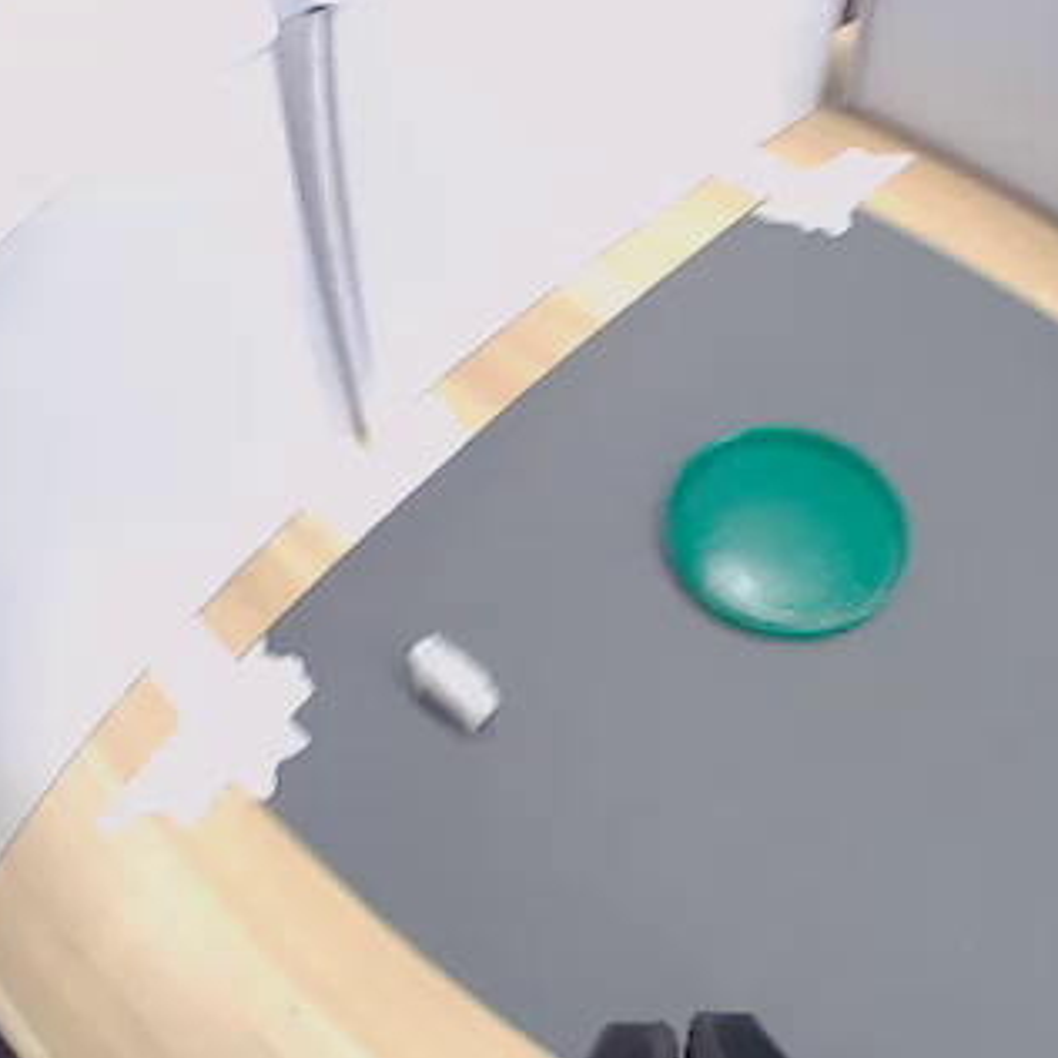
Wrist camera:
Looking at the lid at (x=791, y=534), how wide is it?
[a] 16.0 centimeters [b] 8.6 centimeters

b

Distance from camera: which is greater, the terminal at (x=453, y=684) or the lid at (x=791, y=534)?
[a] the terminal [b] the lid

b

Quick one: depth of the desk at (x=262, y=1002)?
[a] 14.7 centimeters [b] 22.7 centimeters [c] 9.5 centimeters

b

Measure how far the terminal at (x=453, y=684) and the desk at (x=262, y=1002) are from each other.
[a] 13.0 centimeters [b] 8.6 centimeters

a

